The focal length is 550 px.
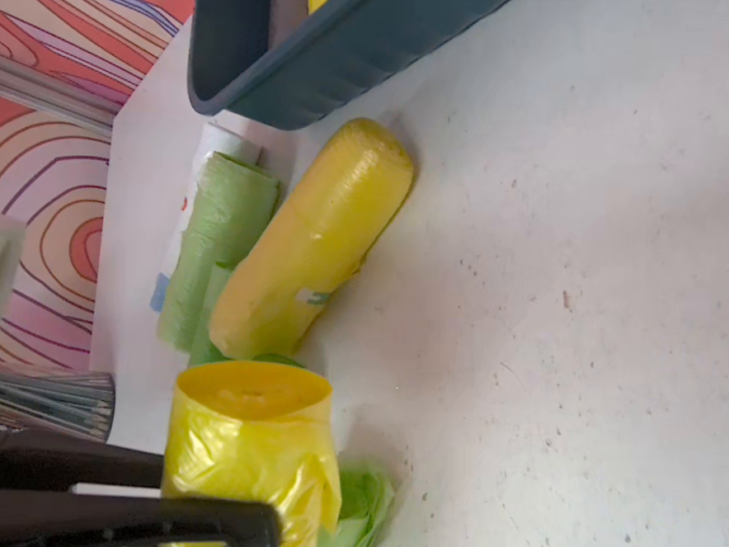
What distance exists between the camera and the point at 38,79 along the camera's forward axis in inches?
33.72

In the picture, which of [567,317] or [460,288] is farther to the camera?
[460,288]

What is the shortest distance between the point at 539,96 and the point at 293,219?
14.5 cm

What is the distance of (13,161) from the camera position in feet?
2.728

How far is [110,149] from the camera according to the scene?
92.0 centimetres

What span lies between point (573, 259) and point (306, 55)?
0.173 metres

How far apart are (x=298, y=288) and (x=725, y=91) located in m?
0.229

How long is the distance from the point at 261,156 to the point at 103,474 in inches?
12.29

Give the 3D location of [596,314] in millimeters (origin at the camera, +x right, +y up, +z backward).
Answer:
(93, -15, -210)

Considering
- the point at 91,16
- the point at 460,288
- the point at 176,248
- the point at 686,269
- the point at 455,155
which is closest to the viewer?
the point at 686,269

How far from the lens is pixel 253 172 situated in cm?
41.8

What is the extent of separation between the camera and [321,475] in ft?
0.608

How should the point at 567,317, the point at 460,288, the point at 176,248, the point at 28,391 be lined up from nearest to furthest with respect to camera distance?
1. the point at 567,317
2. the point at 460,288
3. the point at 176,248
4. the point at 28,391

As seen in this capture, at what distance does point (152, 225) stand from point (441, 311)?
468mm

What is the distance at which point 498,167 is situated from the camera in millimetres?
268

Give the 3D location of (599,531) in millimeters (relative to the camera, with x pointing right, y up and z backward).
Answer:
(89, -91, -190)

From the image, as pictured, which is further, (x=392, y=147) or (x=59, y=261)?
(x=59, y=261)

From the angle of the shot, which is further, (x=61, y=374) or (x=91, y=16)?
(x=91, y=16)

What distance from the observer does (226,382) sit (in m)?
0.205

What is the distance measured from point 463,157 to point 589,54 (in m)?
0.076

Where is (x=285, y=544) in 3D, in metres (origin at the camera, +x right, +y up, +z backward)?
(-0.025, -0.084, -0.183)

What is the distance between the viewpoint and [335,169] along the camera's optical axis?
0.304m

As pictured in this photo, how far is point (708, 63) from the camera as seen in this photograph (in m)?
0.195
